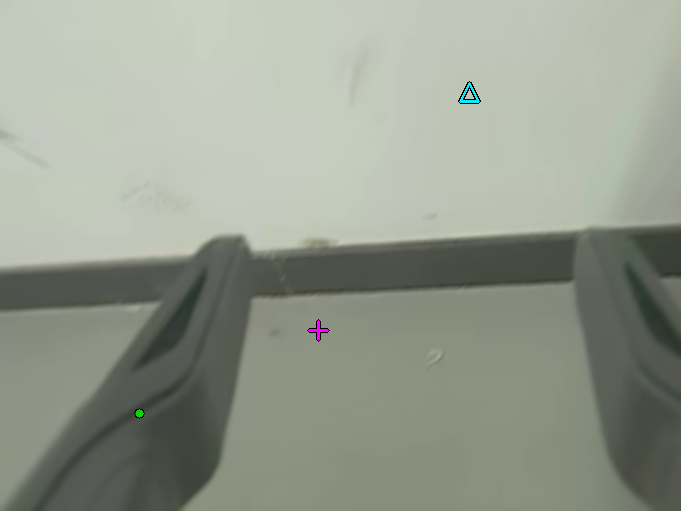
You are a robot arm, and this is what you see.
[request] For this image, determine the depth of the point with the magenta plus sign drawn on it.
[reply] roughly 23.6 inches
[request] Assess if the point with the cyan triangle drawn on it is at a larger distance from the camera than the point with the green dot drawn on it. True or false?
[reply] true
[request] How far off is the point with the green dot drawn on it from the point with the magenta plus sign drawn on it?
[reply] roughly 20.3 inches
